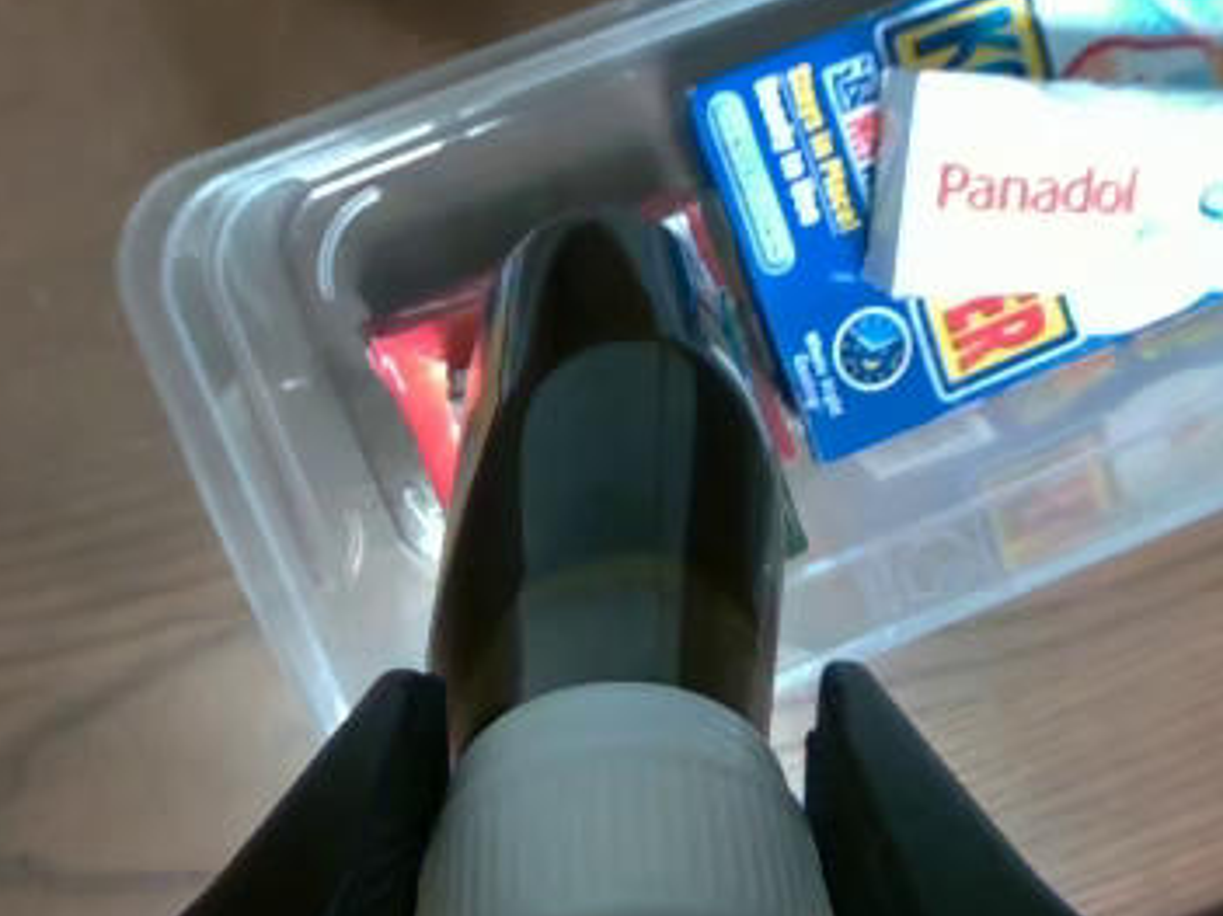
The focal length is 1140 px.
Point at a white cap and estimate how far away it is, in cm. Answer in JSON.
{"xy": [621, 844], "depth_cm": 7.0}
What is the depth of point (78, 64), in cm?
27.6
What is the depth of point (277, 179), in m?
0.286
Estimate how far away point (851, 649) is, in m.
0.321
